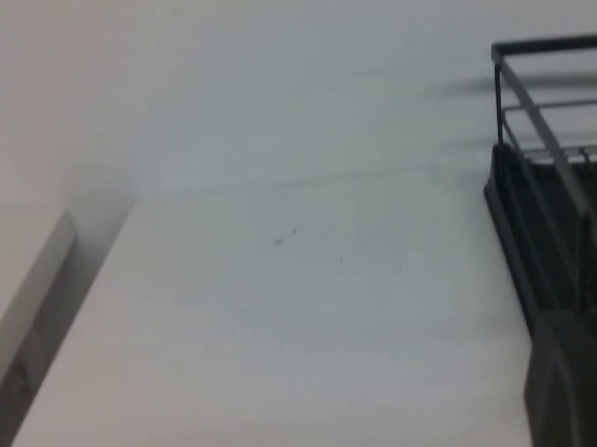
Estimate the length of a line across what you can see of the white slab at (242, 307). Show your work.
Physical size ≈ 31.7 cm
Edge pixels: (83, 307), (518, 307)
Apparent size = 518 - 83 = 435 px
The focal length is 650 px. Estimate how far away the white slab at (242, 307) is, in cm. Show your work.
Distance from the camera = focal length * physical size / apparent size = 650 * 31.7 / 435 = 47.4 cm
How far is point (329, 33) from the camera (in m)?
0.556
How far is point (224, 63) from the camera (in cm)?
56.7
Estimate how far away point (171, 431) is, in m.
0.379
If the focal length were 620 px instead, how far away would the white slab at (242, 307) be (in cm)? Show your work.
Distance from the camera = focal length * physical size / apparent size = 620 * 31.7 / 435 = 45.2 cm
